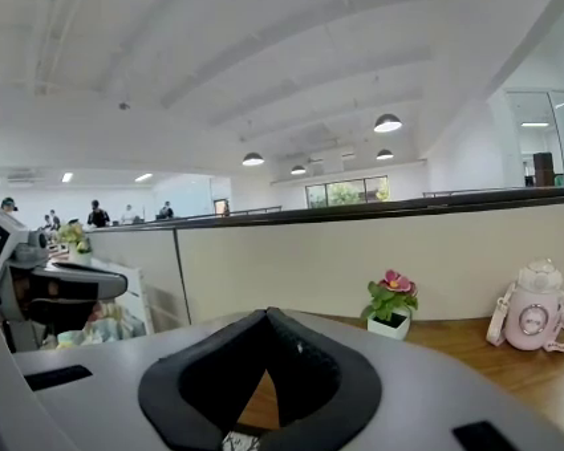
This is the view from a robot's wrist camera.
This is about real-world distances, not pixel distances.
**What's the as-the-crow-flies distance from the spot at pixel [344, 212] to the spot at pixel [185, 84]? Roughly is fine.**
13 feet.

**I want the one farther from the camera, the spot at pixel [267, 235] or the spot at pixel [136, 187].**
The spot at pixel [136, 187].

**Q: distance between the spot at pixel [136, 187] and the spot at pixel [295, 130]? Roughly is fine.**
15 feet.

